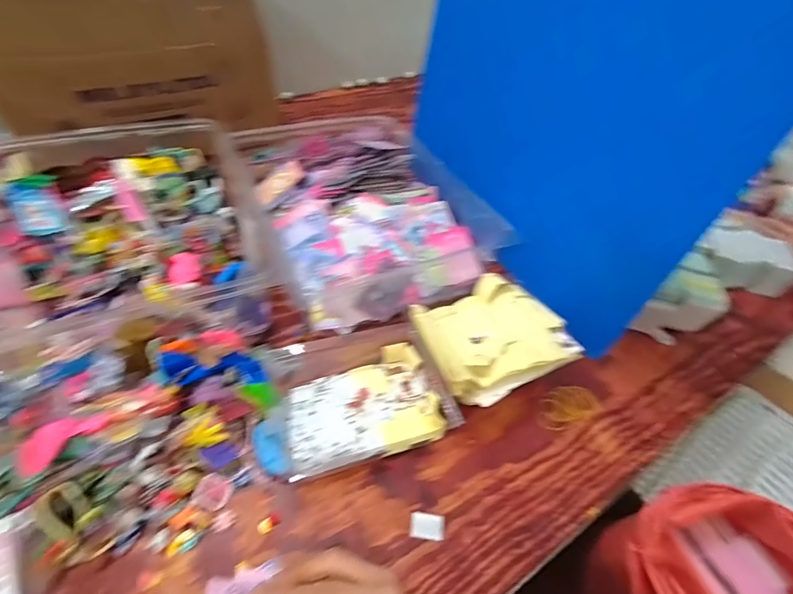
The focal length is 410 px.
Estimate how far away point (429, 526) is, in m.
0.445
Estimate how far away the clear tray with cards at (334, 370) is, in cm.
52.2
